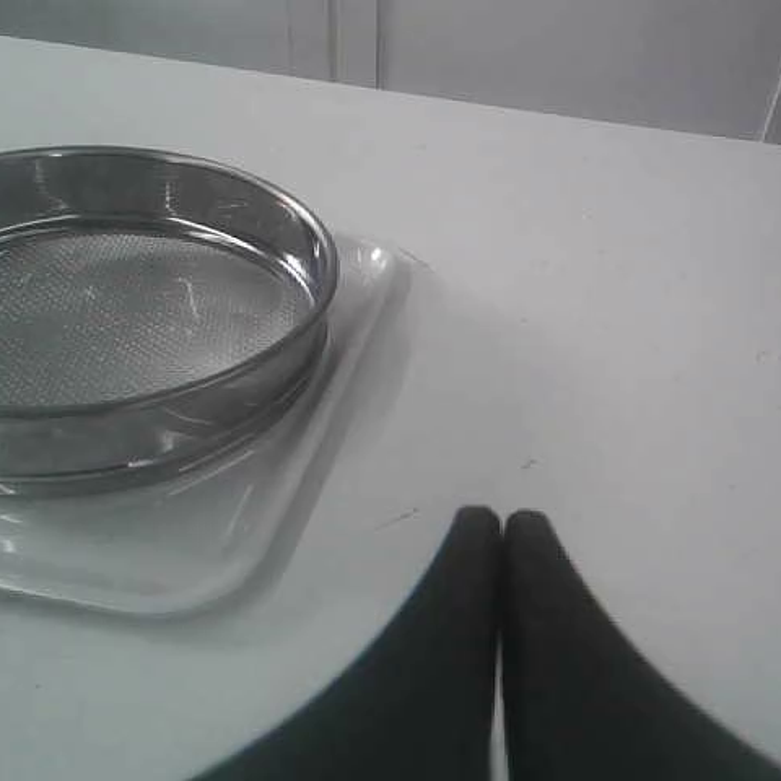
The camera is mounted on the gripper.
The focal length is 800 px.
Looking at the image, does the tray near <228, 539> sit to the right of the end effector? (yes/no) No
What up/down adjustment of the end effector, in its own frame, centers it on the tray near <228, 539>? It's 10 centimetres down.
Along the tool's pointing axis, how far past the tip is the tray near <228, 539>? That'd be 16 centimetres.
